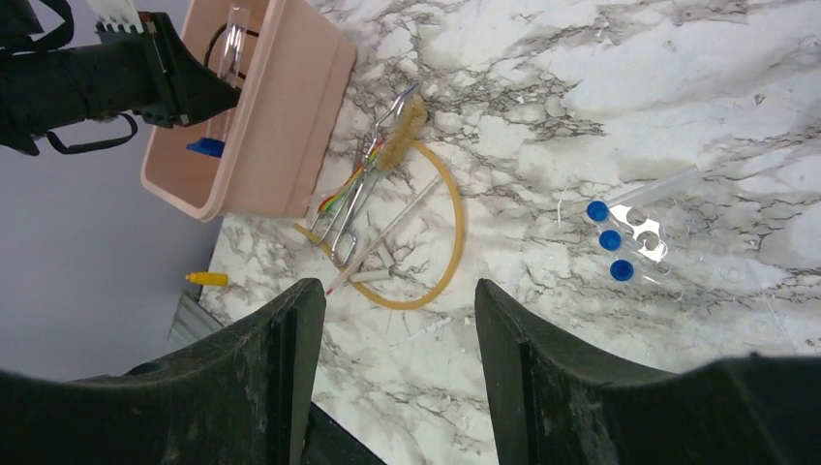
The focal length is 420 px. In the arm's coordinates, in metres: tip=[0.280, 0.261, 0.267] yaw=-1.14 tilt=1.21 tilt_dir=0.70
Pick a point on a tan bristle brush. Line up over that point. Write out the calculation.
Tan bristle brush: pixel (414, 113)
Where the gripper would land: (584, 317)
Offset right in the picture ≈ -0.144 m
Offset up in the picture ≈ 0.219 m
Picture right, in the arm's axes = (cos(yaw), sin(yaw)) = (cos(-1.14), sin(-1.14)) = (0.418, -0.909)
Picture up, in the arm's axes = (-sin(yaw), cos(yaw)) = (0.909, 0.418)
Move = offset right · picture right + offset up · picture up = -0.144 · (0.418, -0.909) + 0.219 · (0.909, 0.418) = (0.139, 0.222) m
Target = tip + move = (0.280, 0.261) + (0.139, 0.222) = (0.419, 0.483) m
Length of the move = √(0.139² + 0.222²) = 0.262 m
Lined up to begin with (within 0.02 m)? 0.262 ≥ 0.02, so no
